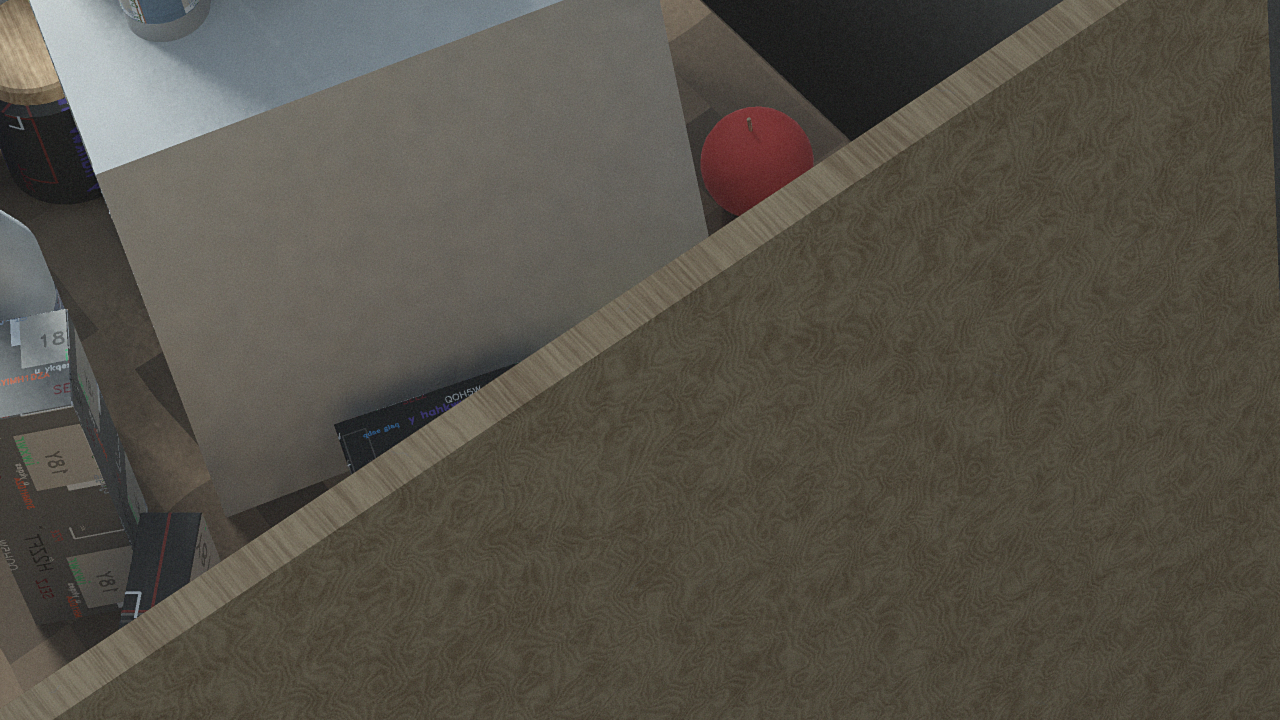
does the camera sit more than 500 cm from the point at (167,595)
Options: No | Yes
No
Please report the distance between the lens and the box at (61,475).
Options: 126 cm | 244 cm | 65 cm
244 cm
What's the as-the-crow-flies distance from the point at (1218,288) to the point at (167,595)?
Options: 28 cm | 133 cm | 61 cm
61 cm
How far into the scene is the point at (276,482), counting from the camera?
Options: 1865 cm | 963 cm | 257 cm | 497 cm
257 cm
Find the depth of the point at (127,53).
Options: 423 cm | 237 cm | 133 cm
237 cm
What's the camera depth reading for the point at (1218,288)?
Options: 131 cm | 225 cm | 388 cm
225 cm
What's the distance from my viewpoint to the point at (401,129)?
Options: 238 cm | 130 cm
238 cm
